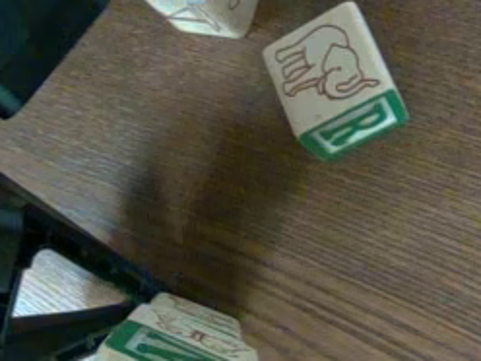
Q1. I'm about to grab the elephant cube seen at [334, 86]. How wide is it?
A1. Roughly 3.0 centimetres

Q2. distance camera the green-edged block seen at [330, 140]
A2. Roughly 19.6 centimetres

